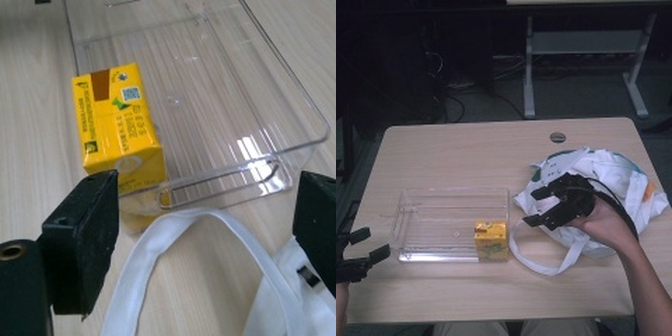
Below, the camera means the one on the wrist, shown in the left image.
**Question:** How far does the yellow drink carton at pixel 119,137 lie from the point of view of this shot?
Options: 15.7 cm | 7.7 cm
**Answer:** 15.7 cm

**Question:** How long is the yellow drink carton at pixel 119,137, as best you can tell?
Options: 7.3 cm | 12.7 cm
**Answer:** 7.3 cm

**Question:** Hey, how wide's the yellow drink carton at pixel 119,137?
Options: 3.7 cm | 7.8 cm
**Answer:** 3.7 cm

